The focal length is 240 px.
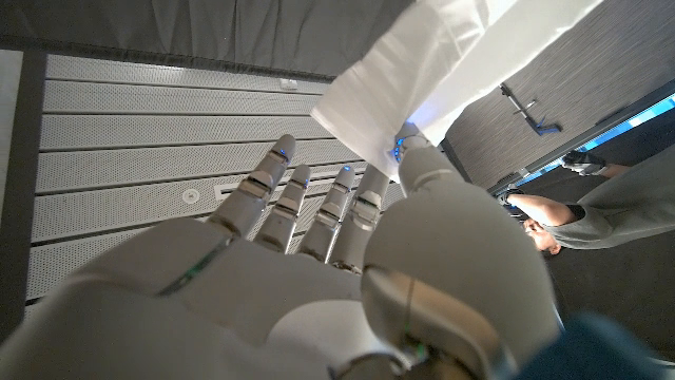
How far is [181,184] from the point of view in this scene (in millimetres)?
1171

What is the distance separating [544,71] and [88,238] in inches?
103.99

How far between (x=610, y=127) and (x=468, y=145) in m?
0.861

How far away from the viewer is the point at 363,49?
0.745 meters

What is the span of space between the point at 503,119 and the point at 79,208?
8.457 feet

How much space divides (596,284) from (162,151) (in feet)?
8.497

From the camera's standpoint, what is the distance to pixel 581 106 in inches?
57.82

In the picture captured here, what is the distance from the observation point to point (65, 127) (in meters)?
1.085

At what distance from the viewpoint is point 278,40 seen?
0.632 metres

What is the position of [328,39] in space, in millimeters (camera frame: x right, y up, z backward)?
(-37, 422, -679)

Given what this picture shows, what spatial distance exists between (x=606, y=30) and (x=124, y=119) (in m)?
2.650

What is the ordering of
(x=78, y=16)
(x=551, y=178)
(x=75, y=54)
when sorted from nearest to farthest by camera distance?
(x=78, y=16) < (x=75, y=54) < (x=551, y=178)

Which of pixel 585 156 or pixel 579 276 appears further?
pixel 579 276

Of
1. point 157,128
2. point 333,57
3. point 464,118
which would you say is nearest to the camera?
point 333,57

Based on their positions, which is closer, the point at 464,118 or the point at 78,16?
the point at 78,16

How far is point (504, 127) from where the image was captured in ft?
6.066

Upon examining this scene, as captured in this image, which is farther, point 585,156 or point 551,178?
point 551,178

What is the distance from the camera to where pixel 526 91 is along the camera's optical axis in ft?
5.556

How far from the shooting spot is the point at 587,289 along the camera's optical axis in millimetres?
1487

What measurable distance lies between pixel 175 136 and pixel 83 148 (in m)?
0.355

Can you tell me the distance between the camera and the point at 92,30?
485 millimetres

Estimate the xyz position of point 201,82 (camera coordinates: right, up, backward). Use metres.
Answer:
(-0.872, 0.668, -1.478)

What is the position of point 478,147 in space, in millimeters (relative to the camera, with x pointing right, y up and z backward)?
(1186, 410, -2045)
